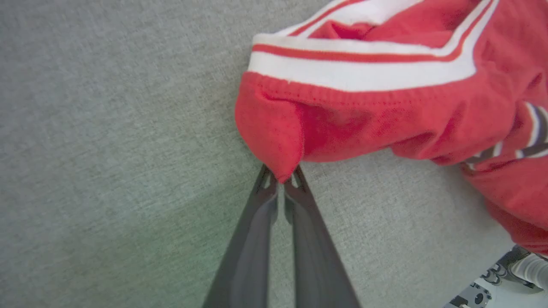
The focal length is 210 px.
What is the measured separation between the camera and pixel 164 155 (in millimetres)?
95

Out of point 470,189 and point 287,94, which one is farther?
point 470,189

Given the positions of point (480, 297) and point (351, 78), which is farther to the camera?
point (480, 297)

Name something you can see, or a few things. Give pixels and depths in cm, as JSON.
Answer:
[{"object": "garment", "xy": [342, 123], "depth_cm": 9.3}]

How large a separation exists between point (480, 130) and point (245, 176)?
0.117 m

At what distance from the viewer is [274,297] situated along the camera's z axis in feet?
0.369

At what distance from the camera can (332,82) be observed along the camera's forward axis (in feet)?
0.289

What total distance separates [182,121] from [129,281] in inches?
3.20

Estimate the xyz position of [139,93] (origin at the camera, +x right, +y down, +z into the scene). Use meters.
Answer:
(-0.061, -0.024, 0.092)

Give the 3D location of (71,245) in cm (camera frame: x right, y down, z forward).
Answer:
(-9.2, 4.6, 8.9)

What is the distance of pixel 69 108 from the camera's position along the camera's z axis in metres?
0.087

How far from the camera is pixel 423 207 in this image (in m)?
0.130

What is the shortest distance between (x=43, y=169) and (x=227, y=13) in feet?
0.358

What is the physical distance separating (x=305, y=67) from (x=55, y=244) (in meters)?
0.138

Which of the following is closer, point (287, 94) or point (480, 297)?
point (287, 94)

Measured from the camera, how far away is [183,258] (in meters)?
0.100

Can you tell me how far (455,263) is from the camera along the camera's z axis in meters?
0.144

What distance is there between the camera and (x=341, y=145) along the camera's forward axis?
0.098 m
